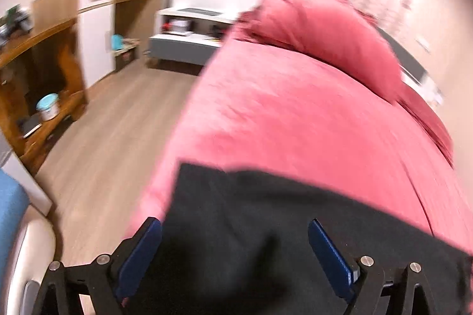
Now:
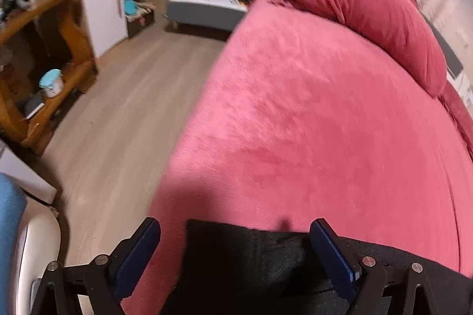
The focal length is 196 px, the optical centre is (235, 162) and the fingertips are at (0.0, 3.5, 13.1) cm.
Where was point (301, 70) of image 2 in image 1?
[256, 90]
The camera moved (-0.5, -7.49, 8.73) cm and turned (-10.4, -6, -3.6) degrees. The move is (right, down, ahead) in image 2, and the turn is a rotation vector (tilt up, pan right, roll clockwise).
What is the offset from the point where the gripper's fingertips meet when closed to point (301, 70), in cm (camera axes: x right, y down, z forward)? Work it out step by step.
In image 1: (256, 90)
Lens distortion: too large to triangulate
Depth ~ 24.0 cm
Right of the camera ~ 9.3 cm
Down from the camera ~ -12.9 cm
From the fingertips = (right, down, depth) - fingertips = (9.3, -12.9, 24.0) - (0.0, 3.5, 13.1) = (9.3, -16.4, 10.9) cm
Between the fingers? no
